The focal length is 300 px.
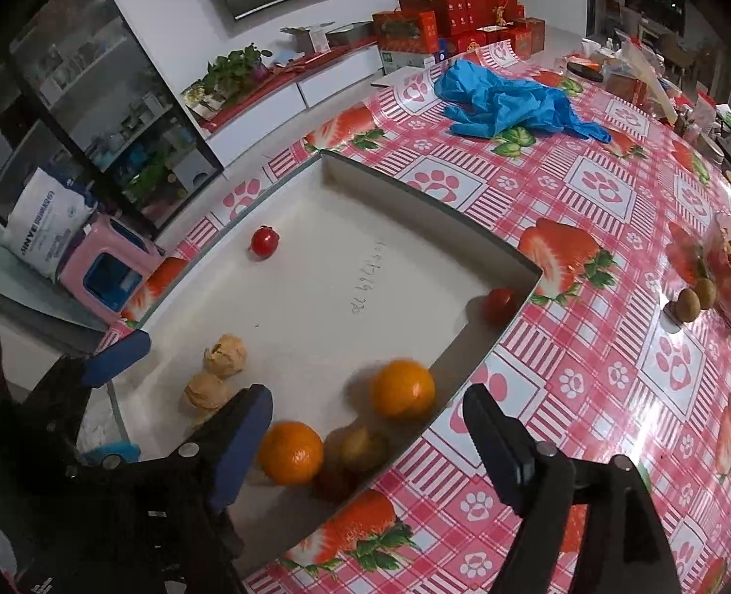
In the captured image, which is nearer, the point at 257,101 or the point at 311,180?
the point at 311,180

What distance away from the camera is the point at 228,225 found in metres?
0.225

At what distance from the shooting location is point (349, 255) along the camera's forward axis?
0.221 m

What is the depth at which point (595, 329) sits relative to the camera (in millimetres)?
158

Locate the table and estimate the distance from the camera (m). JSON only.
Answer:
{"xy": [592, 368], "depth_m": 0.148}

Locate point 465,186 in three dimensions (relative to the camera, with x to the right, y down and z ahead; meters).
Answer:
(0.087, -0.097, 0.238)

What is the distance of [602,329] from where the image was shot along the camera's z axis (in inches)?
6.16

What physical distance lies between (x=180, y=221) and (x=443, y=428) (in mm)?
1479

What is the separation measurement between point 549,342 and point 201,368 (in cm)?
25.4

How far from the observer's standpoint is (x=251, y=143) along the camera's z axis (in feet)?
4.233

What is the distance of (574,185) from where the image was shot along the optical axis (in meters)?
0.215

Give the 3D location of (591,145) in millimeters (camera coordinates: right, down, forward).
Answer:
(260, -180, 237)

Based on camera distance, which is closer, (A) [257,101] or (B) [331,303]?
(B) [331,303]

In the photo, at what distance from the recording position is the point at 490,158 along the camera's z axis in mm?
248

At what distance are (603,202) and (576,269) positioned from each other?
0.094m

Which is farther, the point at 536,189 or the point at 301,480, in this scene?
the point at 536,189

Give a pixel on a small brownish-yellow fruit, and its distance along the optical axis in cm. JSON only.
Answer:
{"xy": [362, 448], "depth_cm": 13.8}

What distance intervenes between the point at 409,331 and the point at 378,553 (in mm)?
143

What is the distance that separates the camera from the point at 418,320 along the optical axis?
18.7cm
